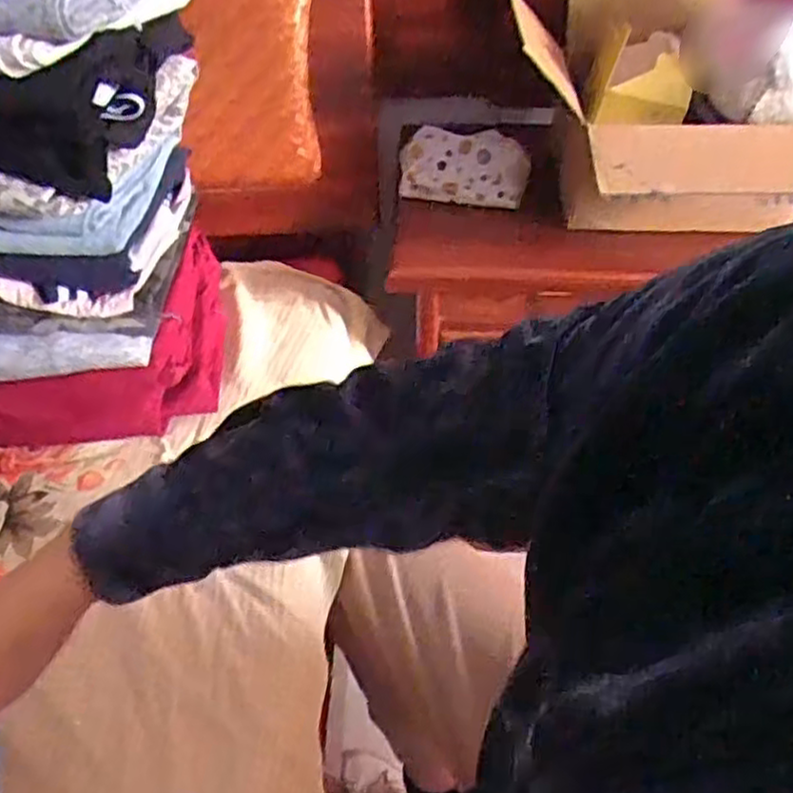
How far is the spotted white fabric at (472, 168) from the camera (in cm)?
72.4
